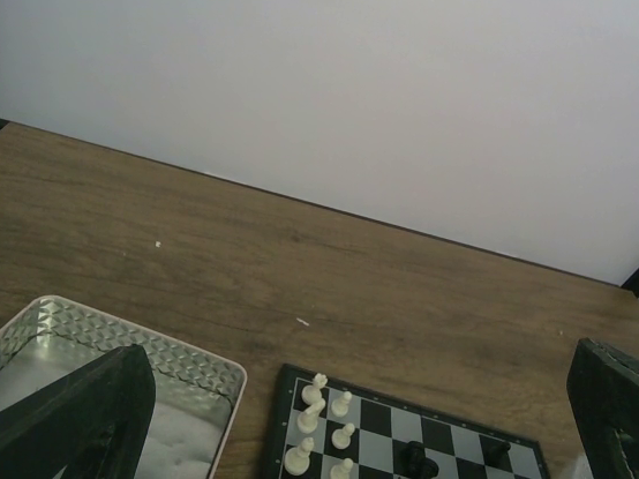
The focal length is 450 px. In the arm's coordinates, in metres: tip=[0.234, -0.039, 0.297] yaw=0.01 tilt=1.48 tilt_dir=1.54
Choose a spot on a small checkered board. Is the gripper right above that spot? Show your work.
Small checkered board: pixel (389, 421)
Going straight down, the gripper lands: below the picture
Gap right in the picture ≈ 0.145 m
Gap up in the picture ≈ 0.191 m
Picture right, in the arm's axes = (cos(yaw), sin(yaw)) = (cos(0.01), sin(0.01)) = (1.000, 0.010)
Picture up, in the arm's axes = (-sin(yaw), cos(yaw)) = (-0.010, 1.000)
Move = gap right × picture right + gap up × picture up = 0.145 × (1.000, 0.010) + 0.191 × (-0.010, 1.000) = (0.143, 0.192) m
Goal = tip + move = (0.234, -0.039) + (0.143, 0.192) = (0.377, 0.153) m
Distance to move = √(0.143² + 0.192²) = 0.239 m
Lined up (within 0.02 m)? 0.239 ≥ 0.02, so no
